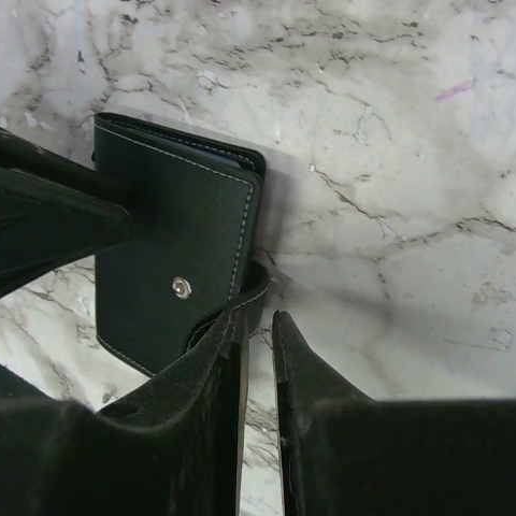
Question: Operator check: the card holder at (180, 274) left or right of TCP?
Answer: Left.

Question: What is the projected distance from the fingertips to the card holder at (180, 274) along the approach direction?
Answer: 1.1in.

